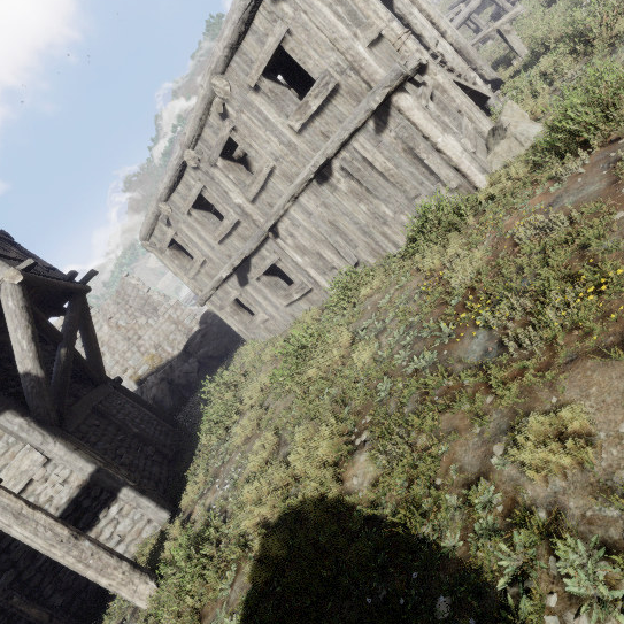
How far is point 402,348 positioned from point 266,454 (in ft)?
9.74

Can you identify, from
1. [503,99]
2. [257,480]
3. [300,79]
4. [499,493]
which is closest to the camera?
[499,493]

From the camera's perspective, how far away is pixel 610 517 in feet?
7.25

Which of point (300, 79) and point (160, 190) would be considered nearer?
point (300, 79)

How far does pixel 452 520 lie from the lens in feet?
9.79

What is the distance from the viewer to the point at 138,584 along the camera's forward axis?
609cm

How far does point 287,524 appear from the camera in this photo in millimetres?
4609

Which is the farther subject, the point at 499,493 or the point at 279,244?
the point at 279,244

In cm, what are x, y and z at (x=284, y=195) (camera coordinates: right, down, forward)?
(-66, -281, 870)

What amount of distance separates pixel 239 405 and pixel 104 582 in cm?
413

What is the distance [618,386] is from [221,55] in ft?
27.0

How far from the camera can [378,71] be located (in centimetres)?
629

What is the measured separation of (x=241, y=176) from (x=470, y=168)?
527cm

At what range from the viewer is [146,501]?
819 centimetres

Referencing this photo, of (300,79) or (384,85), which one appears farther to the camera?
(300,79)

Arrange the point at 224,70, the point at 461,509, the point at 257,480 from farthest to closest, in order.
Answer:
the point at 224,70
the point at 257,480
the point at 461,509

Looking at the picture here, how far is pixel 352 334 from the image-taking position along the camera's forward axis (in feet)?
22.7

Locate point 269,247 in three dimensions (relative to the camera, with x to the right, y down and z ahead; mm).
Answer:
(-1176, -1813, 10134)

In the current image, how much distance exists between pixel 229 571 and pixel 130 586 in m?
2.34

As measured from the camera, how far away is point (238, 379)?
11.4 m

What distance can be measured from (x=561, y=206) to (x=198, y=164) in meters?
8.03

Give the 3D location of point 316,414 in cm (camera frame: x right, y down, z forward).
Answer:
(8, 166, 612)

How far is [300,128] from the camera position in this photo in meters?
7.51
